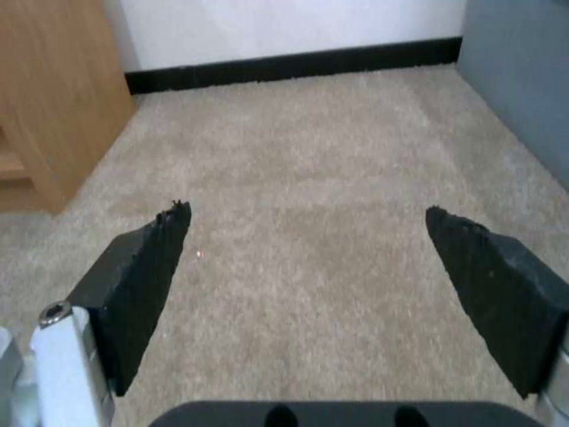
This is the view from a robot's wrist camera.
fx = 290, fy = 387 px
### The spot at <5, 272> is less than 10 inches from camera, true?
No

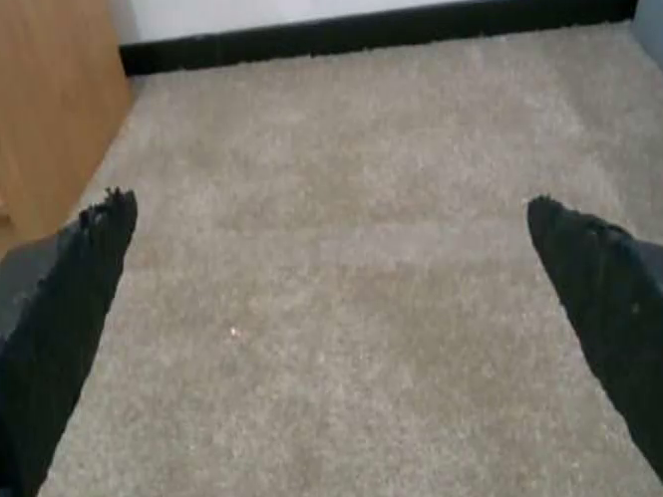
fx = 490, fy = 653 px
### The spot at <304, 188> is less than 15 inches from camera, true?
No

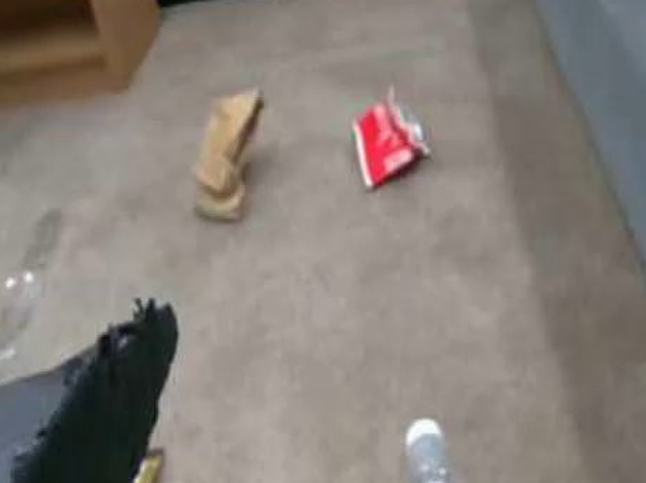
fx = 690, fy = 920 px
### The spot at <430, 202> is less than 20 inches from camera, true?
No

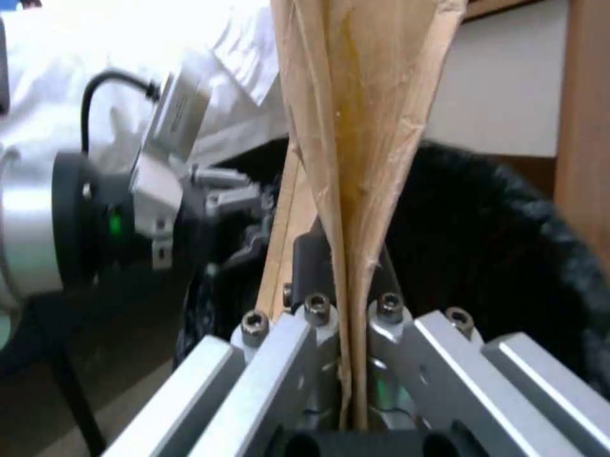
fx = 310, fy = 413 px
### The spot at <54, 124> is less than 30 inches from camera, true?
Yes

